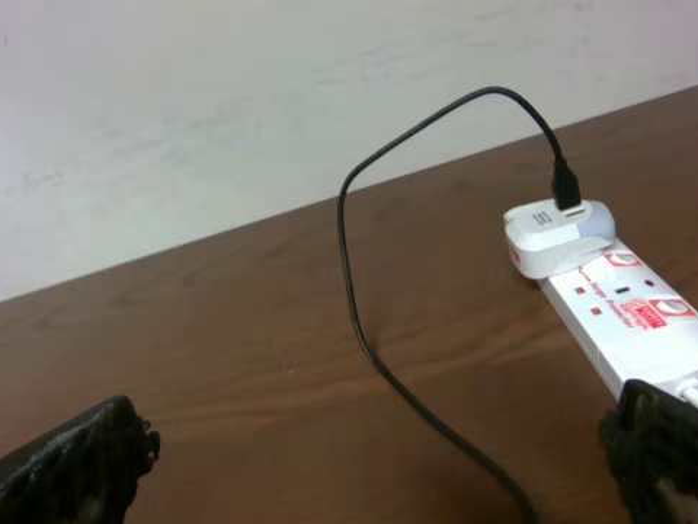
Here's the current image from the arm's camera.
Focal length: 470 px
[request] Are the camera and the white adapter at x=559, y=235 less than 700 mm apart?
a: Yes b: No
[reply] a
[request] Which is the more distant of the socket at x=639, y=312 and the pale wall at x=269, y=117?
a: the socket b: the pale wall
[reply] b
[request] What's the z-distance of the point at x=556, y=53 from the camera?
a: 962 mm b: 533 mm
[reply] b
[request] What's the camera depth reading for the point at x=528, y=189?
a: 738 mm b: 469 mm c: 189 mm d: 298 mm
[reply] b
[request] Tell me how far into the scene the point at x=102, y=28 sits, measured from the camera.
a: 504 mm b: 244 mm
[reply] a
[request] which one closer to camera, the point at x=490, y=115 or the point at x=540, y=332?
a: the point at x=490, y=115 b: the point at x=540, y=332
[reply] b
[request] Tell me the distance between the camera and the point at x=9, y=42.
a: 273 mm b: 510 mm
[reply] b
